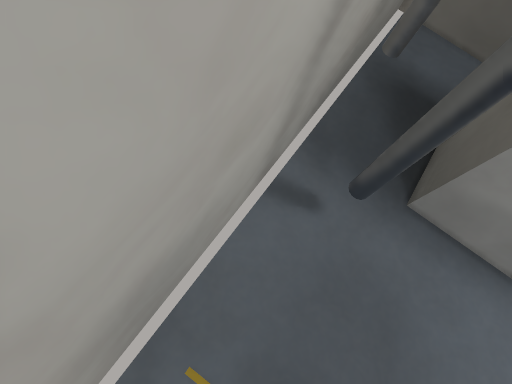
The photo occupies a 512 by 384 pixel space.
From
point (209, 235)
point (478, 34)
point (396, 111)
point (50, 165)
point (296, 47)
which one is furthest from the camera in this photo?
point (478, 34)

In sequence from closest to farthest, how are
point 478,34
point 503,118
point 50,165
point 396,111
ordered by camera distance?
point 50,165 → point 503,118 → point 396,111 → point 478,34

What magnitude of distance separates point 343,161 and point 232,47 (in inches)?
59.54

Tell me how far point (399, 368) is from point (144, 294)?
122.4cm

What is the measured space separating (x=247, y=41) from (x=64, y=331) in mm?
538

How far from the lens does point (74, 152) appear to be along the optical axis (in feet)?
0.878

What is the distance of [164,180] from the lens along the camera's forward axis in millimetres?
485

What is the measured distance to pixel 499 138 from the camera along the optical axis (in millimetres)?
1310

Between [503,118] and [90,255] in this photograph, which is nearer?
[90,255]

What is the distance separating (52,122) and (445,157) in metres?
1.902

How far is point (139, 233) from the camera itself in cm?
54.0

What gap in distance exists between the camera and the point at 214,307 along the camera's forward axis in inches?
55.62

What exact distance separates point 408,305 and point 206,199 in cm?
127.0

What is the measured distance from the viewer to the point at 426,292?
1606 mm

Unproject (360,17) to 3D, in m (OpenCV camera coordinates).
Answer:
(0.368, -0.614, 1.118)

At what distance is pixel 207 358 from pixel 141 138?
1.246 meters

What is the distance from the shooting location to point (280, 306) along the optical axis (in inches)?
57.55

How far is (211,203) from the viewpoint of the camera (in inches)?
36.03

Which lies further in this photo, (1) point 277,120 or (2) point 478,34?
(2) point 478,34

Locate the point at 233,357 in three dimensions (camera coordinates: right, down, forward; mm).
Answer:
(-96, 704, 1352)

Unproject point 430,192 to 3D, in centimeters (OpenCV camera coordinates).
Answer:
(87.5, 0.3, 159.5)

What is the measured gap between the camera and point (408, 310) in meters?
1.556

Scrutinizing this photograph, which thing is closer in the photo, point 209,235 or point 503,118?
point 209,235
